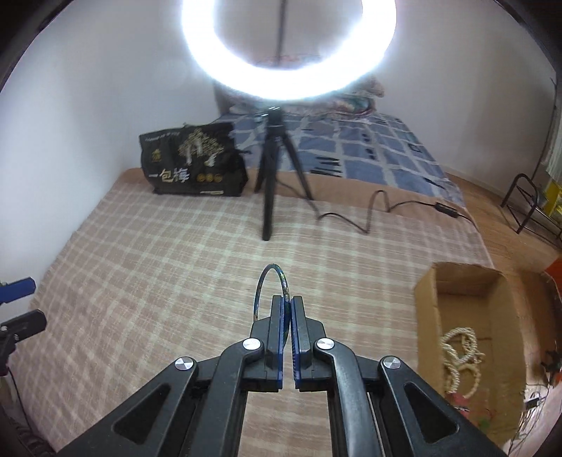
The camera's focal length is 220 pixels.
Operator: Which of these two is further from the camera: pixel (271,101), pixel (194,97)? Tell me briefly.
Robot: Probably pixel (194,97).
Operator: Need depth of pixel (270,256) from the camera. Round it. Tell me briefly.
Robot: Approximately 12 inches.
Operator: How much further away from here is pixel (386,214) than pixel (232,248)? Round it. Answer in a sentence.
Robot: Pixel (386,214) is farther by 2 inches.
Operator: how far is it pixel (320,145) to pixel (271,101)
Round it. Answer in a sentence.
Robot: I get 17 inches.
